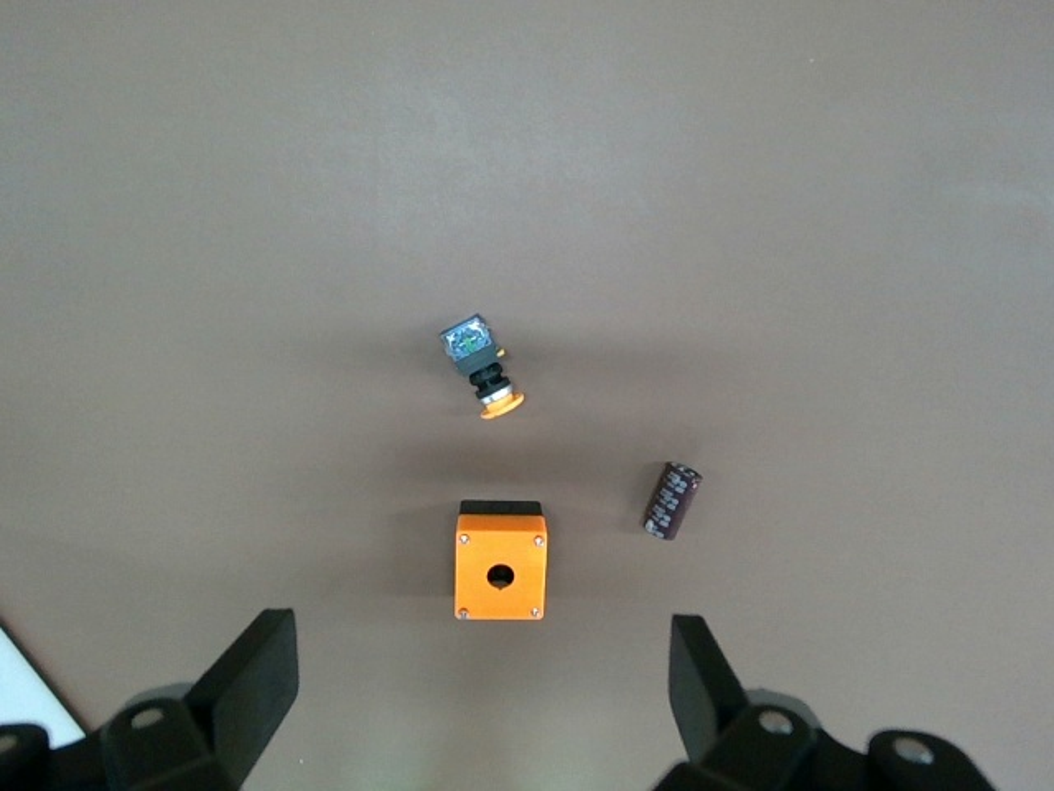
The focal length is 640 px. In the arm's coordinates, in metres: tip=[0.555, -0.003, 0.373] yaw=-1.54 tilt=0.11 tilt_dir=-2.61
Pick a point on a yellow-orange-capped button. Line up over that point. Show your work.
Yellow-orange-capped button: at (480, 368)
Where the gripper would land: (490, 382)
Error right in the image ≈ -0.008 m
Error up in the image ≈ 0.011 m
Image right, in the arm's axes = (cos(yaw), sin(yaw)) = (cos(-1.54), sin(-1.54)) = (0.031, -1.000)
Image up, in the arm's axes = (-sin(yaw), cos(yaw)) = (1.000, 0.031)
Move = error right · image right + error up · image up = -0.008 · (0.031, -1.000) + 0.011 · (1.000, 0.031) = (0.011, 0.008) m
Goal = tip + move = (0.555, -0.003) + (0.011, 0.008) = (0.566, 0.005) m
Length of the move = √(0.011² + 0.008²) = 0.014 m
Already lined up (within 0.02 m)? 0.014 < 0.02, so yes
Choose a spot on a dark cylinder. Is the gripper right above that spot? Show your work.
Dark cylinder: at (671, 498)
Where the gripper would land: (490, 382)
Error right in the image ≈ 0.151 m
Error up in the image ≈ -0.105 m
Image right, in the arm's axes = (cos(yaw), sin(yaw)) = (cos(-1.54), sin(-1.54)) = (0.031, -1.000)
Image up, in the arm's axes = (-sin(yaw), cos(yaw)) = (1.000, 0.031)
Move = error right · image right + error up · image up = 0.151 · (0.031, -1.000) + (-0.105) · (1.000, 0.031) = (-0.100, -0.154) m
Goal = tip + move = (0.555, -0.003) + (-0.100, -0.154) = (0.455, -0.157) m
Length of the move = √((-0.100)² + (-0.154)²) = 0.184 m
Lined up (within 0.02 m)? 0.184 ≥ 0.02, so no
